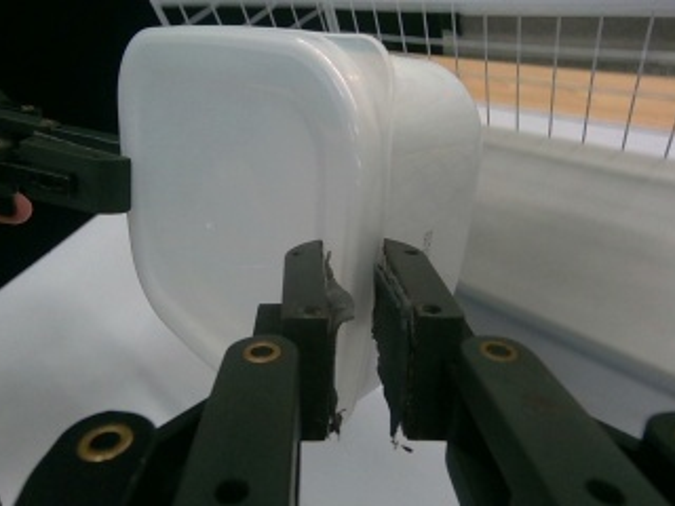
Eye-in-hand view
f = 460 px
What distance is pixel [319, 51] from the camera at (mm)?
I'd say 104 mm.
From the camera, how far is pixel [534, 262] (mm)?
292 mm, roughly.
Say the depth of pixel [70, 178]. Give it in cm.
About 18.6 cm from the camera.
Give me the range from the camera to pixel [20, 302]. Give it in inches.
17.0 in, roughly.
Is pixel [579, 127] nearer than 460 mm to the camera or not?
yes
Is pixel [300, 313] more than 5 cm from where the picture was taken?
yes
